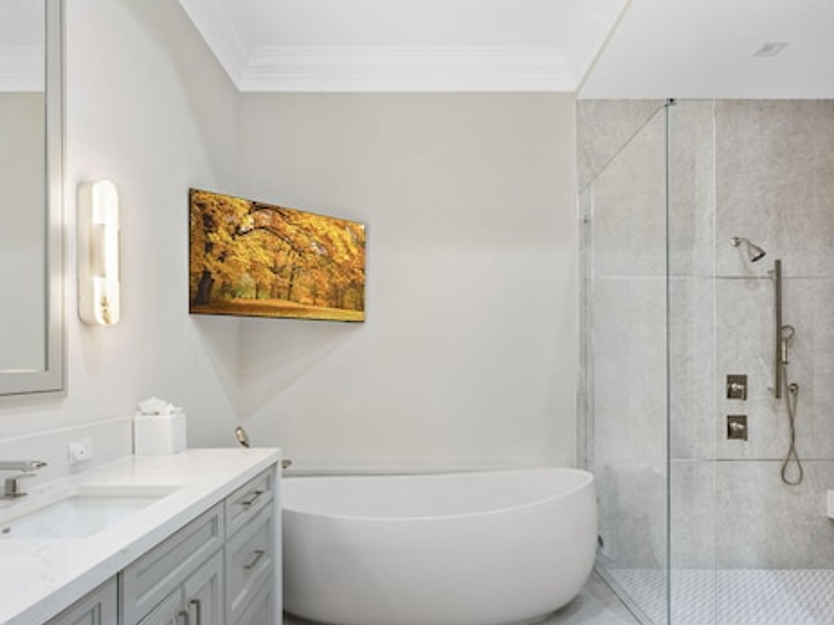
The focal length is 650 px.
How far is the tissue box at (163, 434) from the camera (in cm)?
237.9
